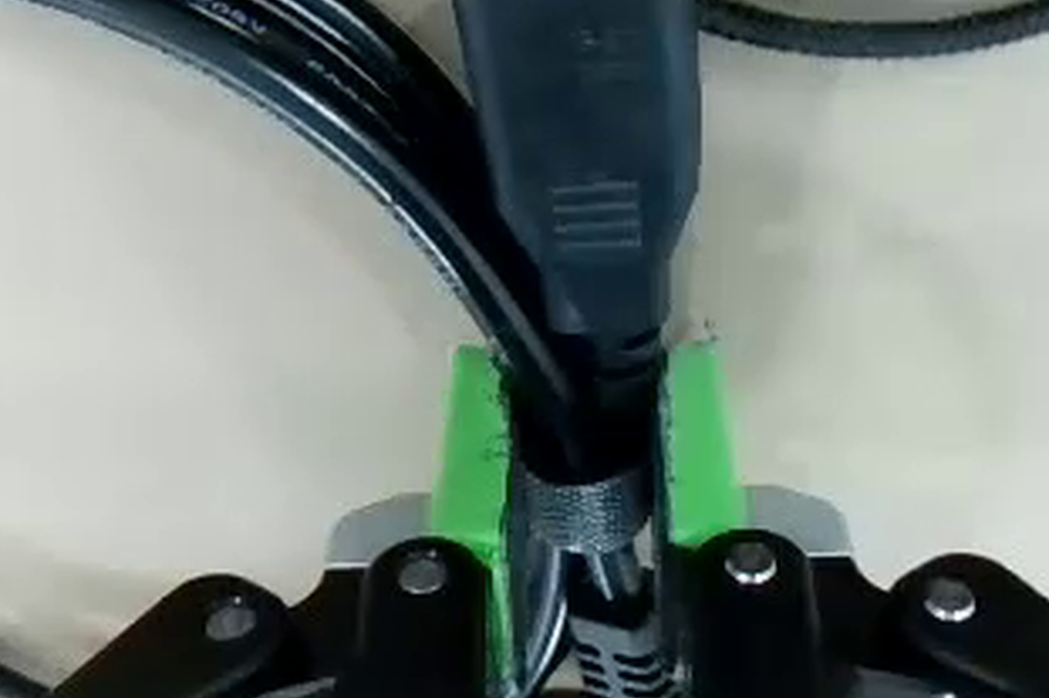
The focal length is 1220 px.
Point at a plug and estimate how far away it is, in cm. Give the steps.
Pixel: (575, 8)
Endpoints: (486, 156), (700, 129)
Span in the image = sqrt((700 - 486)**2 + (156 - 129)**2) = 216 px
Actual span ~ 2.2 cm
Distance = focal length * actual span / span in the image = 1220 * 2.2 / 216 = 12.4 cm
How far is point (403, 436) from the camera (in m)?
0.170
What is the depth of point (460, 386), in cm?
14.1
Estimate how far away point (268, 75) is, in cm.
13.1
